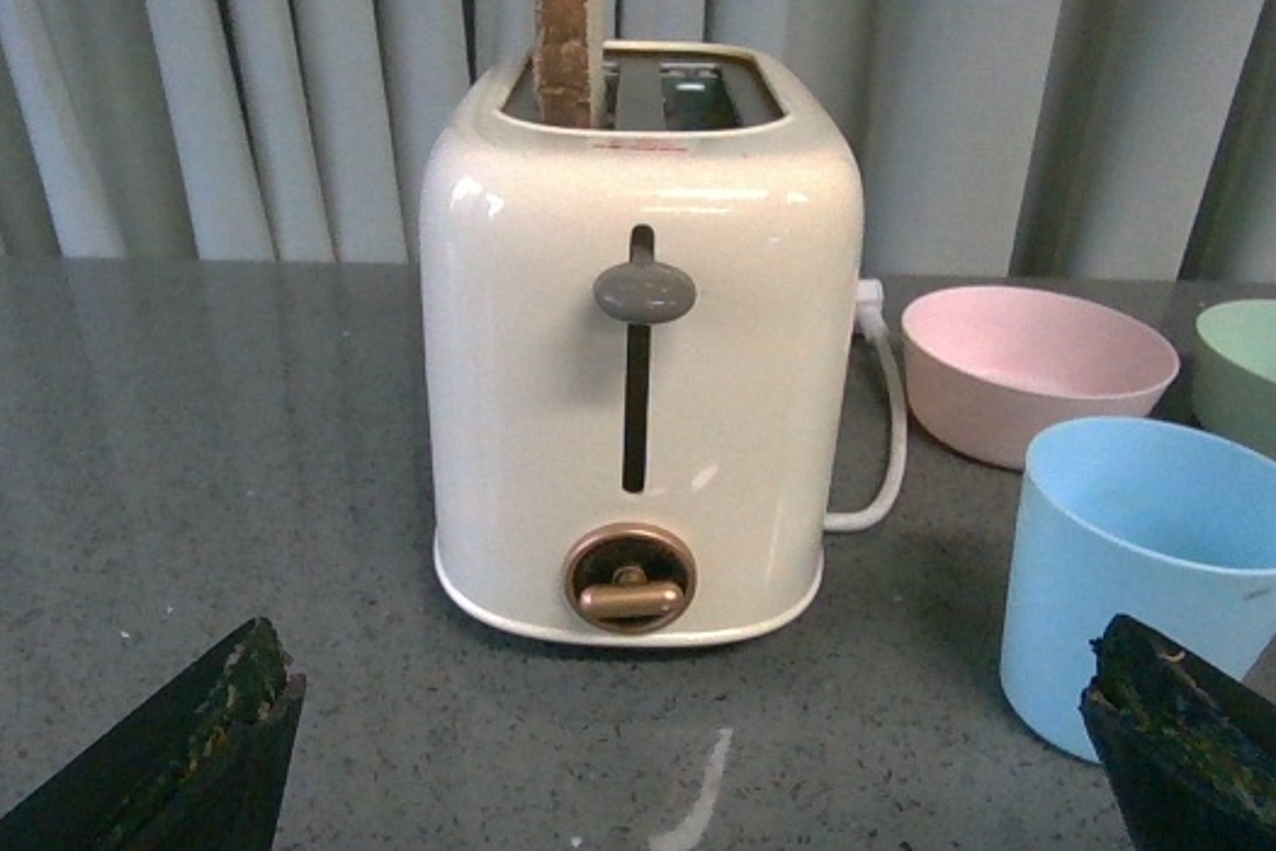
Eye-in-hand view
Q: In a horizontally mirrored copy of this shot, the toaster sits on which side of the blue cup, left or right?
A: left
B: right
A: B
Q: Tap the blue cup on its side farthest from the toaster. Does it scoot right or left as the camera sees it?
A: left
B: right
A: A
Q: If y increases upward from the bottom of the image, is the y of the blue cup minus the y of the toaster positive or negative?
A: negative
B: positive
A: A
